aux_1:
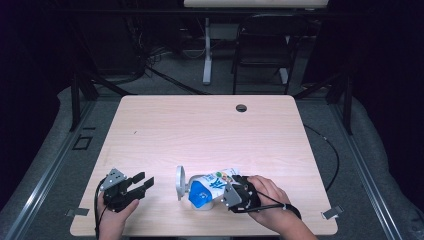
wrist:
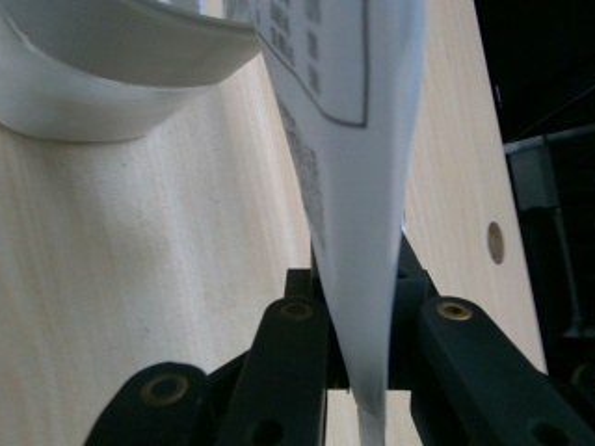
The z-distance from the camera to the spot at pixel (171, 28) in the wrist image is 10 centimeters.
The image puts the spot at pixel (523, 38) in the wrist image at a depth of 155 centimeters.
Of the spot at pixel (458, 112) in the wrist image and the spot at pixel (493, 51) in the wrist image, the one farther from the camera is the spot at pixel (493, 51) in the wrist image.
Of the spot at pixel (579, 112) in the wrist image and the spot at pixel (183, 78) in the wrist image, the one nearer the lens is the spot at pixel (183, 78) in the wrist image.
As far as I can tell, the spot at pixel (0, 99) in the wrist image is 14 centimeters from the camera.
